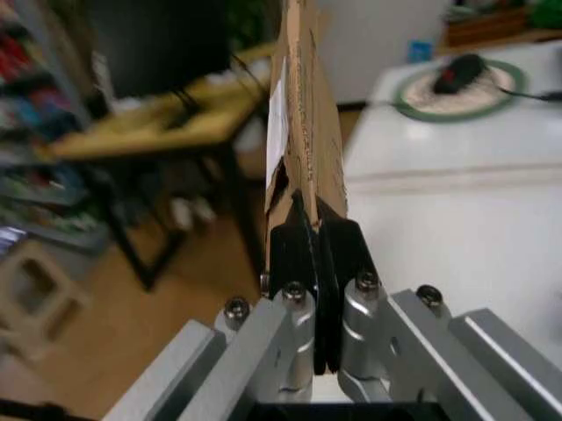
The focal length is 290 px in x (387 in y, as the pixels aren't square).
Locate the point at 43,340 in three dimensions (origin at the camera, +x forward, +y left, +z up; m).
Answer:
(1.712, 1.442, -0.592)

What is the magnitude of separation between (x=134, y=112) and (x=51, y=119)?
1.072m

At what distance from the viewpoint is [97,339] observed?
5.217 ft

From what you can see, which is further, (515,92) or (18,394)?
(18,394)

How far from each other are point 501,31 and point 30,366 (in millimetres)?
3082

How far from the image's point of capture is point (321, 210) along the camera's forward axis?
0.434 feet

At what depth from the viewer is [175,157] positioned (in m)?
1.045

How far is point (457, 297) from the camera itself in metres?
0.270

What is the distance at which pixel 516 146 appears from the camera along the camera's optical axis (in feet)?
1.260

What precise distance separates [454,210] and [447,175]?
0.059 meters

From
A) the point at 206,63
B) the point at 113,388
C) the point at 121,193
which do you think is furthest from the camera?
the point at 121,193

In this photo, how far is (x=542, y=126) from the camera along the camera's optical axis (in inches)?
15.57

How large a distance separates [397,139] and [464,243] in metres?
0.214

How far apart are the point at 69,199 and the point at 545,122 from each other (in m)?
2.674

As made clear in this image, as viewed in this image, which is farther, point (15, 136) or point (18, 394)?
point (15, 136)

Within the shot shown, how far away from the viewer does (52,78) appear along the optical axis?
6.326 ft

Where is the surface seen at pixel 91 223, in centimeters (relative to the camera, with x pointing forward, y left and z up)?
(234.1, 156.0, -7.1)

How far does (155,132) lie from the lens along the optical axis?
1.086 m

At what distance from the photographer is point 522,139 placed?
15.30 inches

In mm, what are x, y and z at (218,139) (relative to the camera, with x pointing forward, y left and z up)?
(900, 193, 171)

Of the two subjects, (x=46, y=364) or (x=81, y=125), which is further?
(x=81, y=125)

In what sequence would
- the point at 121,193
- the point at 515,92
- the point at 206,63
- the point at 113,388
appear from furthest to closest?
1. the point at 121,193
2. the point at 113,388
3. the point at 206,63
4. the point at 515,92

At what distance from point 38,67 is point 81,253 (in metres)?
1.080
